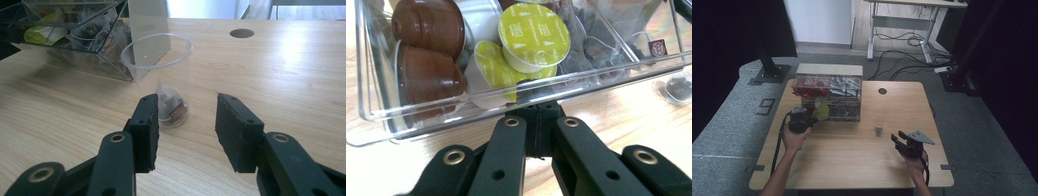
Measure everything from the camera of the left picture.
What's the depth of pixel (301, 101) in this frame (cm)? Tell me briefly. From the lens, pixel (301, 101) is about 22.0 centimeters away.
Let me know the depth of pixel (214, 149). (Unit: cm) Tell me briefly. Along the camera's viewing axis, pixel (214, 149) is 18.8 centimeters out.
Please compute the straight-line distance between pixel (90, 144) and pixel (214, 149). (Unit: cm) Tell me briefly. Measured in 3D, the distance from pixel (90, 144) to pixel (214, 149) is 14.6 centimeters.
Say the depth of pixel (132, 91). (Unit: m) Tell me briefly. Looking through the camera, pixel (132, 91) is about 0.281 meters away.
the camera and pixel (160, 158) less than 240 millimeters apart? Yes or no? yes
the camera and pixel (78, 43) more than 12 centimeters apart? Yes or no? yes
